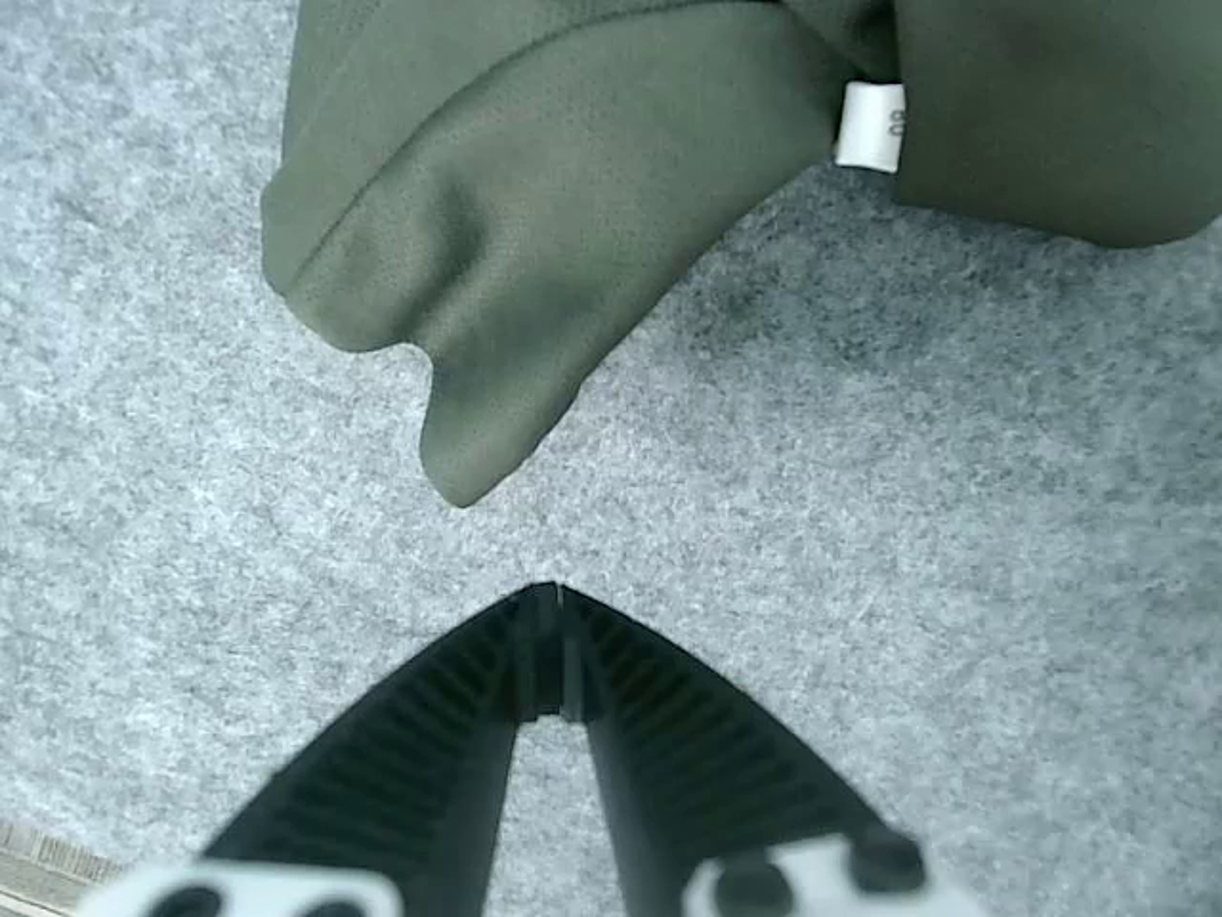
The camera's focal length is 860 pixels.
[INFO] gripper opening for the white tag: 1.0cm
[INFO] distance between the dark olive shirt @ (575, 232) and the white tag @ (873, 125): 5.0cm
